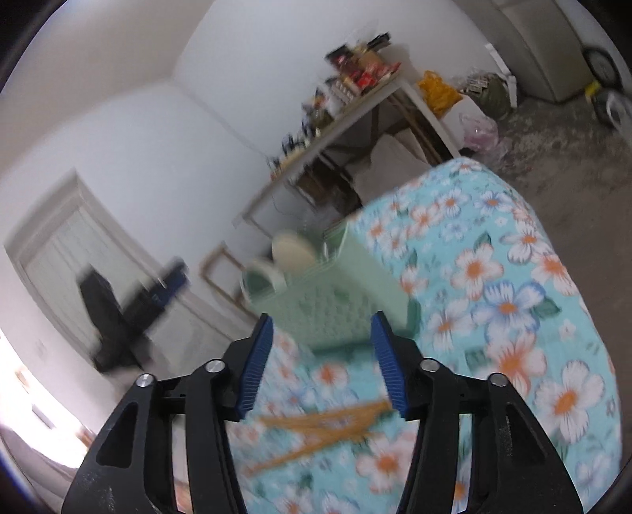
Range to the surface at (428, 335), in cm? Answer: I'd say 23.2 cm.
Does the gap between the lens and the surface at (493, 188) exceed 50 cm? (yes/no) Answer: no
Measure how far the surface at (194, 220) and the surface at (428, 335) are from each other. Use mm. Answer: Roughly 1839 mm in a straight line.
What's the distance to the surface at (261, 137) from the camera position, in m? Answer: I'd estimate 2.245 m.
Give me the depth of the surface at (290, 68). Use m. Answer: 1.660 m or so.
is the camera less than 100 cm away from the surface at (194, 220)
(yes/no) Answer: no
